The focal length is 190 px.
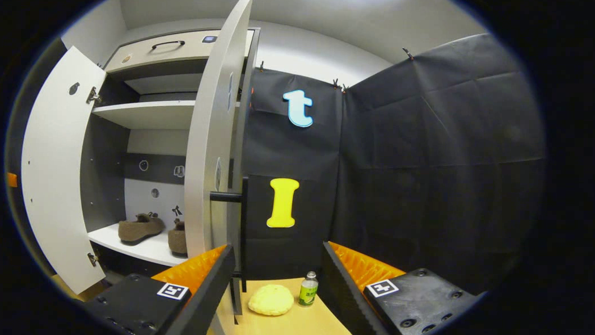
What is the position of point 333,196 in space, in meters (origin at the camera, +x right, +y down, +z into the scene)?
(0.224, 0.204, 1.098)

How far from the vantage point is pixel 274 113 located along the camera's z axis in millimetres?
1021

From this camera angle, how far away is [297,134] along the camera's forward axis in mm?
1054

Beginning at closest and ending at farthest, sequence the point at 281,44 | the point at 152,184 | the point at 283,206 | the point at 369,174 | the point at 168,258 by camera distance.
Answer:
the point at 168,258
the point at 152,184
the point at 369,174
the point at 283,206
the point at 281,44

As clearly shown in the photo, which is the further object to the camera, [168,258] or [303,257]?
[303,257]

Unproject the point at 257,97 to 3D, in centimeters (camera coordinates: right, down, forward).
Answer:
(-23.0, -48.0, 100.0)

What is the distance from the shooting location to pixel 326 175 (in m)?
1.091

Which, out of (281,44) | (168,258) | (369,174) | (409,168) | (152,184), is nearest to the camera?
(168,258)

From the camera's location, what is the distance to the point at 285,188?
1023mm

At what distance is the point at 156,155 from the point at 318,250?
1.087 m

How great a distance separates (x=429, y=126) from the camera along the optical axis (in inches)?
22.44

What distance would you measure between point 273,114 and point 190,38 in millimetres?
708

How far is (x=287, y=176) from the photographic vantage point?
1.028 m

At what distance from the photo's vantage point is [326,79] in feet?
3.988

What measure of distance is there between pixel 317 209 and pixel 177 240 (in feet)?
2.751

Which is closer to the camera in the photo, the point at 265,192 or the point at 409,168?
the point at 409,168

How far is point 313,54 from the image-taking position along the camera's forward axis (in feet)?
4.032

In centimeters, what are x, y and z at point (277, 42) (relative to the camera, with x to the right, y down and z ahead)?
(-12.6, -116.6, 116.1)

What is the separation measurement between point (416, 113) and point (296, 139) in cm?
67.4

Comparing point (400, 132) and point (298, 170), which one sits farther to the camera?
point (298, 170)

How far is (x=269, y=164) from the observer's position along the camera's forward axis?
3.288 feet

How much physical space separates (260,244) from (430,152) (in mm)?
1014

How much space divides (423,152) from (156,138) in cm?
106.8
